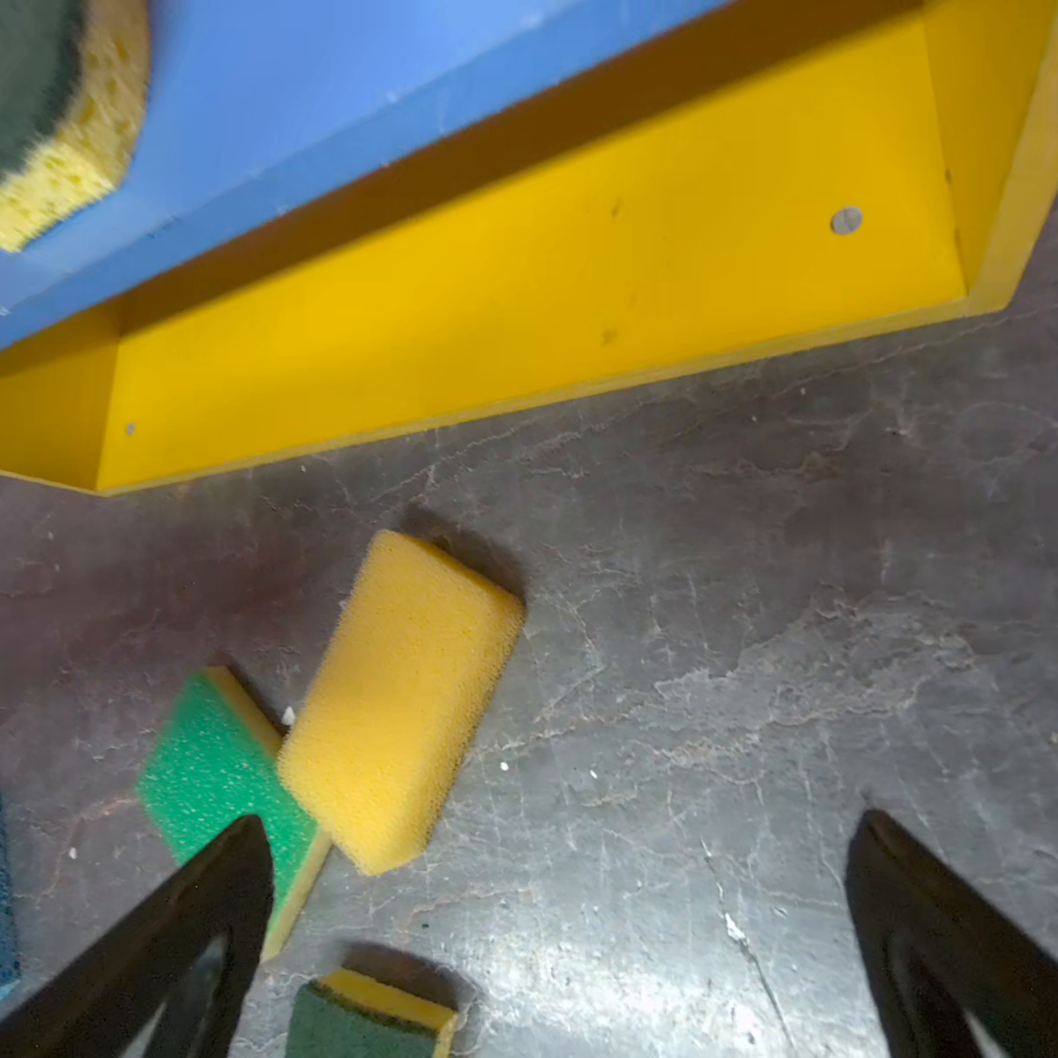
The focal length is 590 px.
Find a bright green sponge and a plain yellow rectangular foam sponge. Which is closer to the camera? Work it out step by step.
Bright green sponge: at (211, 773), depth ≈ 28.5 cm
Plain yellow rectangular foam sponge: at (428, 629), depth ≈ 23.5 cm
Comparison: 23.5 < 28.5
Closer to the camera: plain yellow rectangular foam sponge
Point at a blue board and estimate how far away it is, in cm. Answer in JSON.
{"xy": [299, 93], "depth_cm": 13.3}
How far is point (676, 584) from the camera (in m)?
0.219
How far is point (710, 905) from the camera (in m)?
0.195
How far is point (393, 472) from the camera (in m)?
0.294
